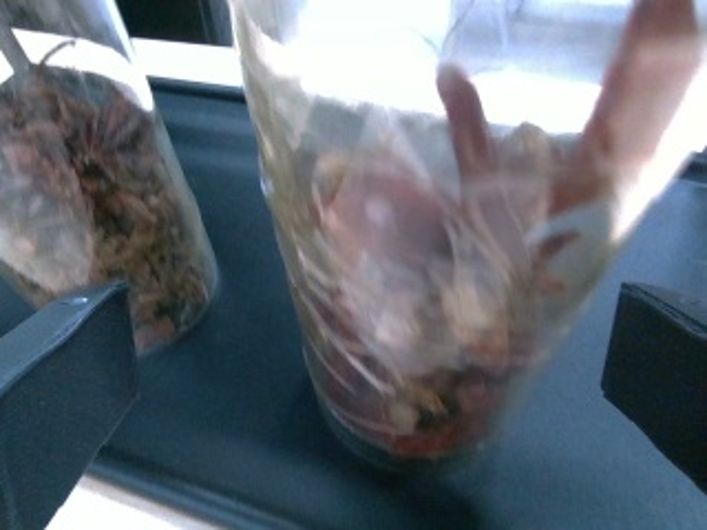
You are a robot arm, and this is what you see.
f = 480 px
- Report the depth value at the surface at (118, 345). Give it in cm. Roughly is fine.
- 8 cm.
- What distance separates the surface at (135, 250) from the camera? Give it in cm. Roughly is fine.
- 14 cm.
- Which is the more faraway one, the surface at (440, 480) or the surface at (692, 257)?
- The surface at (692, 257).
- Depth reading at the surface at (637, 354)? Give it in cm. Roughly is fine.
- 8 cm.
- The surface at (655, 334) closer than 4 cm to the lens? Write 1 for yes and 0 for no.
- 0
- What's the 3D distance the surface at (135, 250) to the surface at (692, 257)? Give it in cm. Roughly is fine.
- 20 cm.
